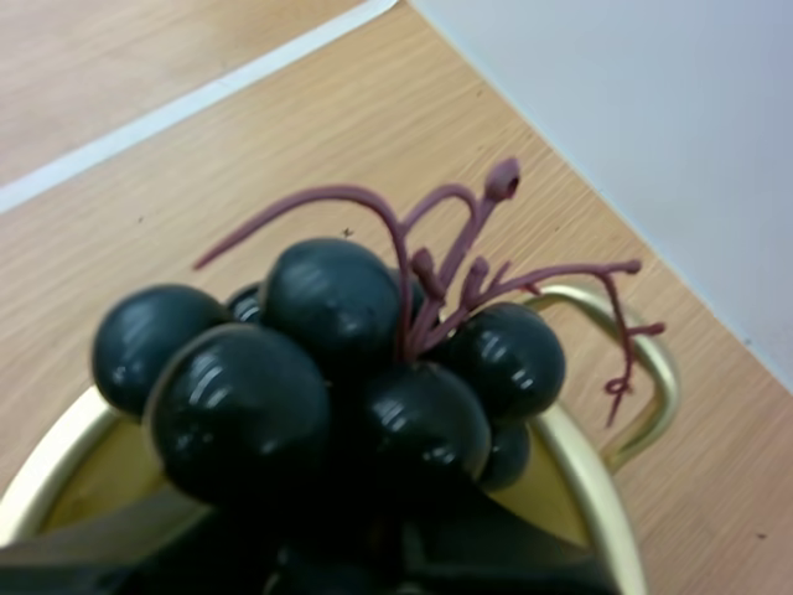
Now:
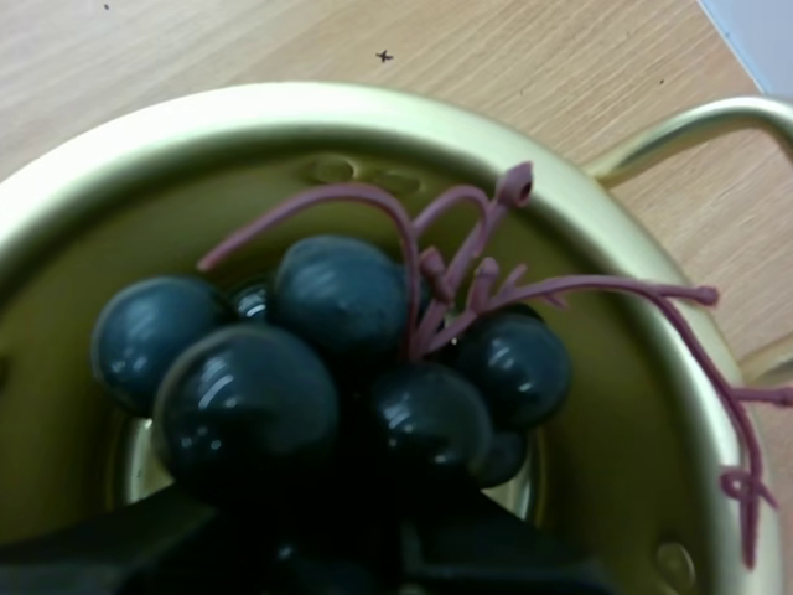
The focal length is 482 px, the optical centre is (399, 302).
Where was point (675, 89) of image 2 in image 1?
[569, 232]
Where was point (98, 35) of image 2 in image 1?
[134, 239]
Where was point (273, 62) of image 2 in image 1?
[265, 245]
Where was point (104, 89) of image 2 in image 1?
[139, 278]
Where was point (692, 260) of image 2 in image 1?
[602, 360]
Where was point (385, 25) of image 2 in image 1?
[347, 209]
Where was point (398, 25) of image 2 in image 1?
[356, 208]
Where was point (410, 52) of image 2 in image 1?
[367, 227]
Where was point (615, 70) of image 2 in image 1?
[521, 223]
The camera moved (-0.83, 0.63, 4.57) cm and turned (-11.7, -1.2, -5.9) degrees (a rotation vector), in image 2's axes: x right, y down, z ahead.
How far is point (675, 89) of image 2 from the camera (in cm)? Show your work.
In image 1: (569, 232)
Lens distortion: small
With the camera's turn undone = (569, 232) rotated by (11.7, 1.2, 5.9) degrees = (601, 146)
Disparity in x = 601 - 675 = -74 px
Pixels from centre = 601 - 399 = 202 px
Depth = (focal length * move right - pixels from centre * move ahead) / disparity = (482 * (-0.83) - 202 * 4.57) / (-74) = (-400.06 - 923.14) / (-74) = -1323.2 / (-74) = 17.9 cm
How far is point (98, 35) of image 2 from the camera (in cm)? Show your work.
In image 1: (134, 239)
Lens distortion: small
With the camera's turn undone = (134, 239) rotated by (11.7, 1.2, 5.9) degrees = (146, 108)
Disparity in y = 108 - 35 = 73 px
Pixels from centre = 108 - 302 = -194 px
Depth = (focal length * move down - pixels from centre * move ahead) / disparity = (482 * 0.63 - (-194) * 4.57) / 73 = (303.66 - (-886.58)) / 73 = 1190.24 / 73 = 16.3 cm
